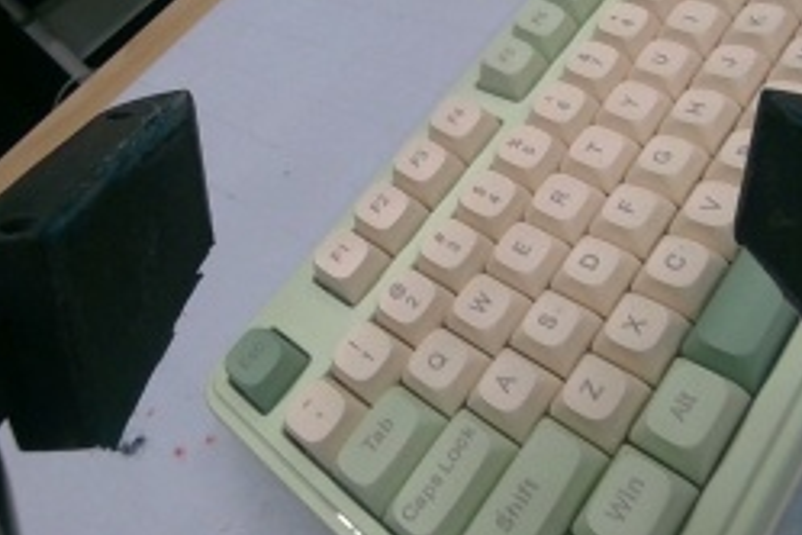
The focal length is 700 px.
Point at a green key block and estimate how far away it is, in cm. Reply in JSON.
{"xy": [265, 362], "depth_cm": 19.1}
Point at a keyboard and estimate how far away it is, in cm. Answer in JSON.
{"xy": [529, 381], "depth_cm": 16.5}
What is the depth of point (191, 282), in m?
0.097
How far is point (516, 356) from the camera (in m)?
0.173
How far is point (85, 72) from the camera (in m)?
1.563
